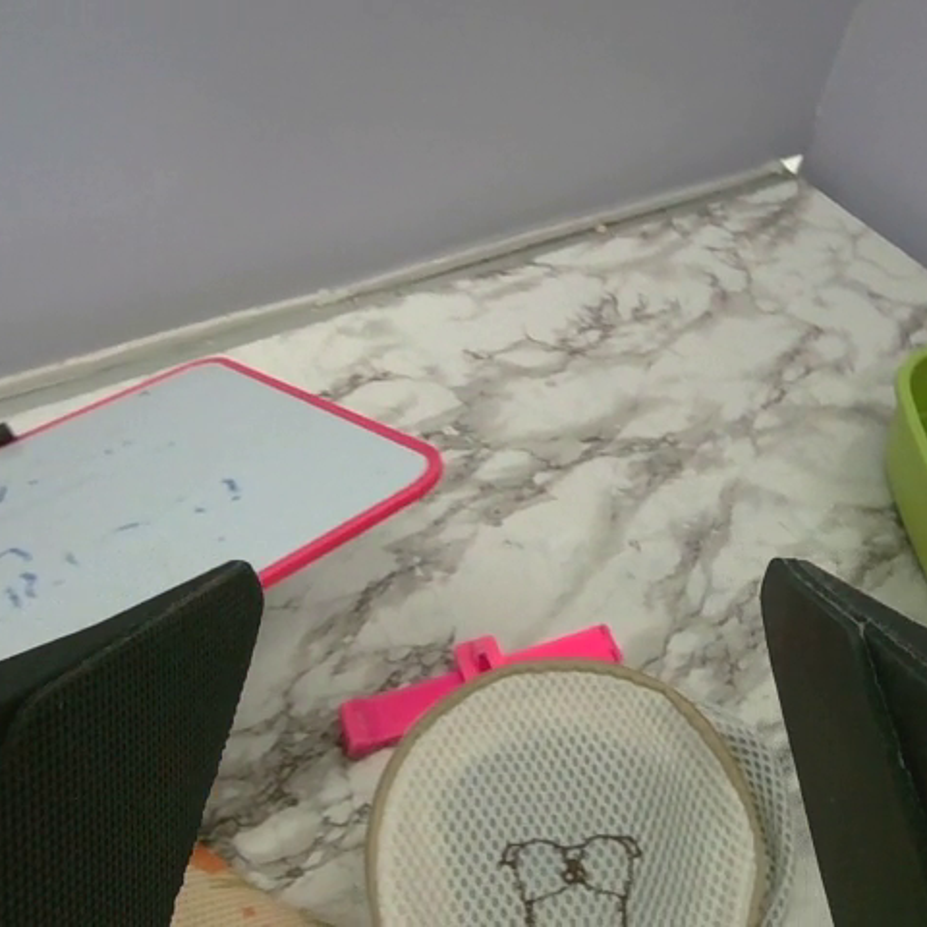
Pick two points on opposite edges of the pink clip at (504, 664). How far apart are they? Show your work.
True size ≈ 15.7 cm
Edge pixels: (342, 726), (606, 627)
Size in the image = √((606 - 342)² + (726 - 627)²) = 282 px
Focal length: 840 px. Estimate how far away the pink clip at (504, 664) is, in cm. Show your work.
Distance = focal length · true size / size in the image = 840 · 15.7 / 282 = 46.8 cm
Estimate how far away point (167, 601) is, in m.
0.12
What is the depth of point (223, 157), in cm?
54.9
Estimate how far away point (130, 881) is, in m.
0.10
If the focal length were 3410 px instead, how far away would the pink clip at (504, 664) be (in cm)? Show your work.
Distance = focal length · true size / size in the image = 3410 · 15.7 / 282 = 189.8 cm
